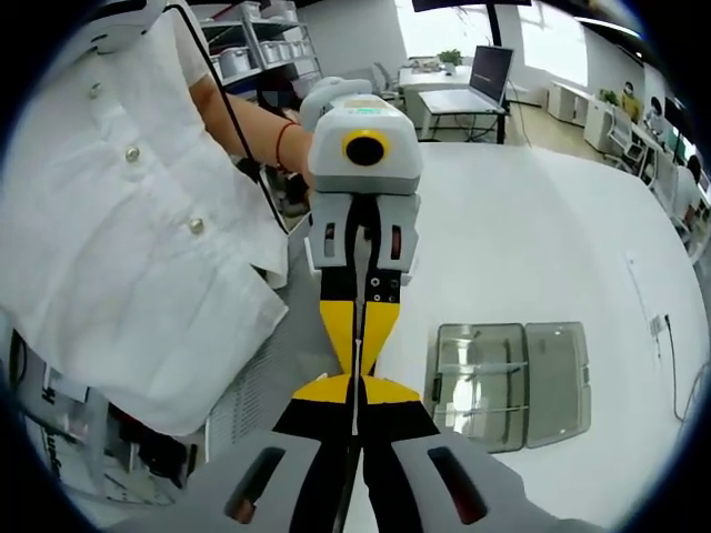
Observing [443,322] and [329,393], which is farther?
[443,322]

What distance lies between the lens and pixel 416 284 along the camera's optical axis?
37.1 centimetres

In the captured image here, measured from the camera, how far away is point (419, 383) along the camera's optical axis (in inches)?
10.95

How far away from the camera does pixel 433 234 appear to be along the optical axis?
0.42 metres

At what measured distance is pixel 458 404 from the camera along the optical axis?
0.25m

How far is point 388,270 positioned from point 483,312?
0.24 m

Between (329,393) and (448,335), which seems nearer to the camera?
(329,393)

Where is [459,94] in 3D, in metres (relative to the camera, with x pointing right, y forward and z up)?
(0.413, 0.679, 0.711)

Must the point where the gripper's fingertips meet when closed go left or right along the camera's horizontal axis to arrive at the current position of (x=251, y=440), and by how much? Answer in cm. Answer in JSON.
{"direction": "left", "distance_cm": 3.5}

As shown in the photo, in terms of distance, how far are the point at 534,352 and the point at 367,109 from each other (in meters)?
0.32

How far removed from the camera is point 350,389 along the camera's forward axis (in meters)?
0.09

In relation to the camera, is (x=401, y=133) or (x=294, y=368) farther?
(x=294, y=368)

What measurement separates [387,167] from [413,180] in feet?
0.07

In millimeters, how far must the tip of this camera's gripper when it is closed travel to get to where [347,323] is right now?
34

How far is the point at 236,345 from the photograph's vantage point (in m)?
0.18

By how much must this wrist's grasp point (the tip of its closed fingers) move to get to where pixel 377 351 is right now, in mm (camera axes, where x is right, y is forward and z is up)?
(8, 8, 14)

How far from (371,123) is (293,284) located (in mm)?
206

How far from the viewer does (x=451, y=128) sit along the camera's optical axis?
229.9 cm

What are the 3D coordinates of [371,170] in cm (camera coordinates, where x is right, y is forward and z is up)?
(1.0, 14.1, 6.5)

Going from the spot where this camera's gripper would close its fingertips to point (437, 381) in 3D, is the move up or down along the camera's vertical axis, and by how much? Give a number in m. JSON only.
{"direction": "down", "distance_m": 0.064}

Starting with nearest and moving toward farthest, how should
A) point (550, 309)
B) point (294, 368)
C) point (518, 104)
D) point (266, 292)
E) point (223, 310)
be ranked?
point (223, 310)
point (266, 292)
point (294, 368)
point (550, 309)
point (518, 104)

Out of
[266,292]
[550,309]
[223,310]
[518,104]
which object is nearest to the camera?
[223,310]

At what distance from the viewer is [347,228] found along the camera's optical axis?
162mm

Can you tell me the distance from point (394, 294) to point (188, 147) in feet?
0.71

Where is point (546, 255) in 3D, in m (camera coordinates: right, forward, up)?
(0.353, 0.333, 0.029)

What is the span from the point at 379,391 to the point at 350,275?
0.08 meters

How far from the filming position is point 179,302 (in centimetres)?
13.7
